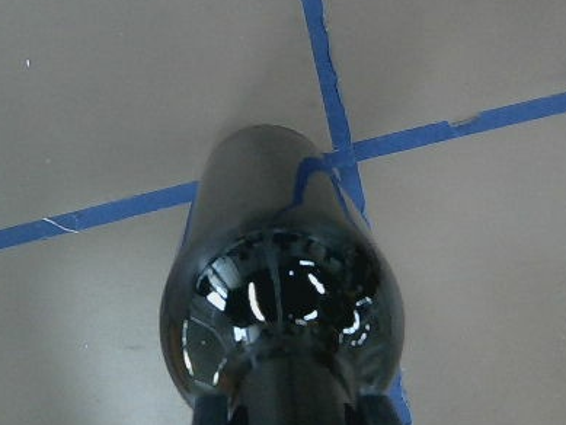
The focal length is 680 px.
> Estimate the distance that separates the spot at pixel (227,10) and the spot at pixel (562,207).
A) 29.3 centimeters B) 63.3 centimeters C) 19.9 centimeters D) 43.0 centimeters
C
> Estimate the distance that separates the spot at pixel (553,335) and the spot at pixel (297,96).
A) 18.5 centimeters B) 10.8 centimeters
A
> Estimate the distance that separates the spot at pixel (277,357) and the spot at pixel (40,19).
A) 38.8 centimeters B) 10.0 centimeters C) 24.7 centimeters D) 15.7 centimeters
C
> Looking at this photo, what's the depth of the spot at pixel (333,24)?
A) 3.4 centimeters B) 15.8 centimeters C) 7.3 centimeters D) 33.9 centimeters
D
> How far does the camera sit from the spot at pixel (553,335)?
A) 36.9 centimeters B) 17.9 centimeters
A
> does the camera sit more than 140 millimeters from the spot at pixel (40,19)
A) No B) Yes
B
